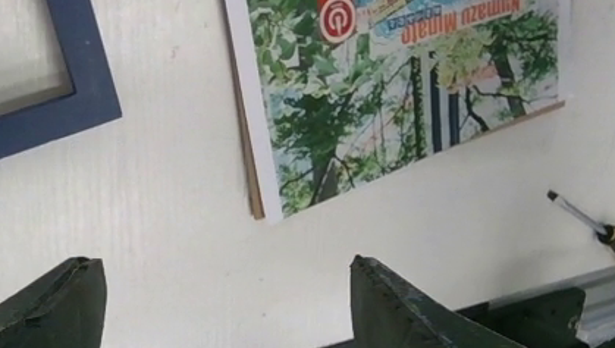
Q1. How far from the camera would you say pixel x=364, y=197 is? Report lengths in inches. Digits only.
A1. 18.7

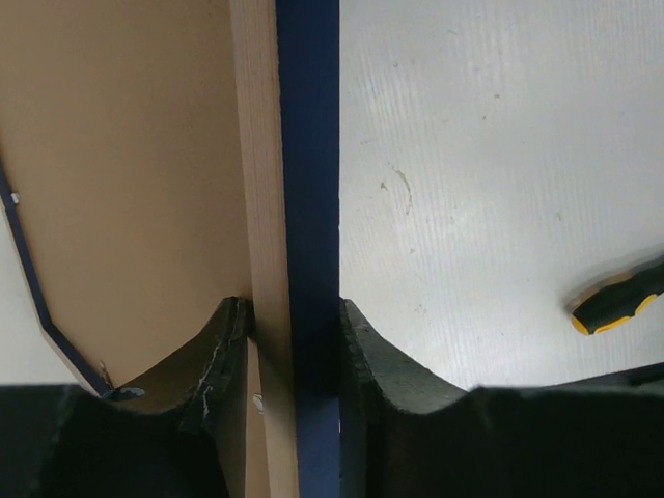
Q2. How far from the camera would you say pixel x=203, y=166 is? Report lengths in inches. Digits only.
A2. 5.2

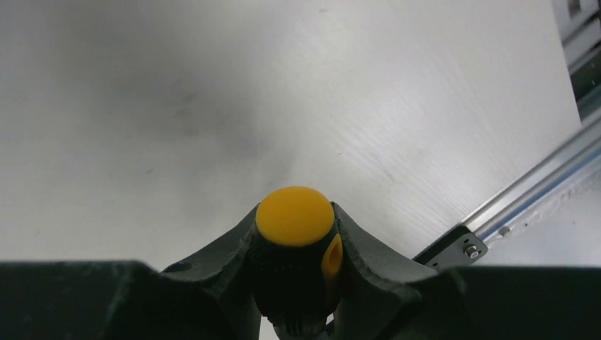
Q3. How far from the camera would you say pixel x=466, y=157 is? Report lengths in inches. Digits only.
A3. 9.4

